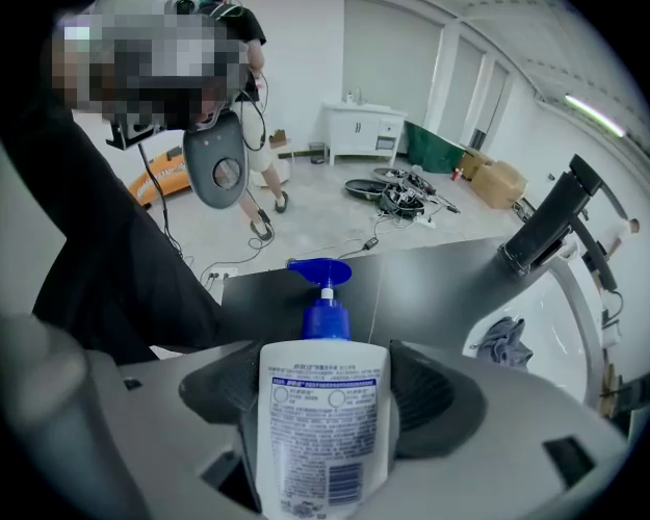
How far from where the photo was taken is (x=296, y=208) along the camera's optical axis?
1.432m

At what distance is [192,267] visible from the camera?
1.055 meters

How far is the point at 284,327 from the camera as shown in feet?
0.379

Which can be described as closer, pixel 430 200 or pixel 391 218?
pixel 391 218

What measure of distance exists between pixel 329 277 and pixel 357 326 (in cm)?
4.6

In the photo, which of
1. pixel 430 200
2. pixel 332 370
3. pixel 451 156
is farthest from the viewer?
pixel 451 156

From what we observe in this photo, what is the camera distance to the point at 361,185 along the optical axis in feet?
5.161

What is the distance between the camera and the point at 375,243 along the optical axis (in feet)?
3.928

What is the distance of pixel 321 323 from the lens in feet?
0.295

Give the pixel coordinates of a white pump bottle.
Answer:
(323, 434)

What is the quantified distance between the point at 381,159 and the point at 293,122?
1399 mm

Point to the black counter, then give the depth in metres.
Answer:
(451, 282), 0.139 metres

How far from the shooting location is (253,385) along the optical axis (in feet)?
0.219

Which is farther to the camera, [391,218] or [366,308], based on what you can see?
[391,218]

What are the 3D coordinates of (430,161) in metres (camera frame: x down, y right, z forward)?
(-1.531, 1.615, 1.943)

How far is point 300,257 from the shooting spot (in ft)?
3.628

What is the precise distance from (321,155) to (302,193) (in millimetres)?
1055

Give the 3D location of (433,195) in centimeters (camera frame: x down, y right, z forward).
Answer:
(-78.3, 128.3, 158.5)

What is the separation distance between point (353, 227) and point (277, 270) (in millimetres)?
1217
